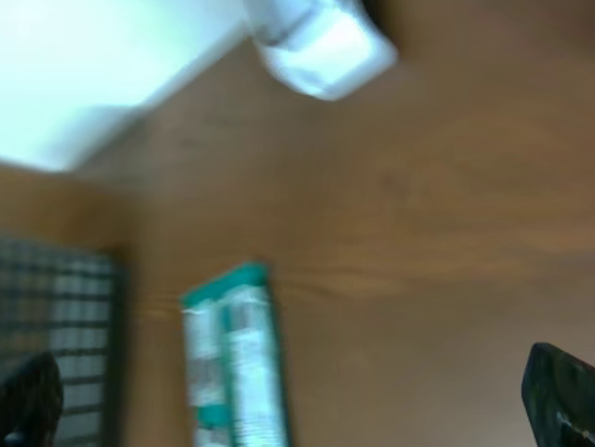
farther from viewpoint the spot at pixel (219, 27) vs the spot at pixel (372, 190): spot at pixel (219, 27)
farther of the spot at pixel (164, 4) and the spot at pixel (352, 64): spot at pixel (164, 4)
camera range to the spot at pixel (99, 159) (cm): 86
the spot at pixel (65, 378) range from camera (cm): 58
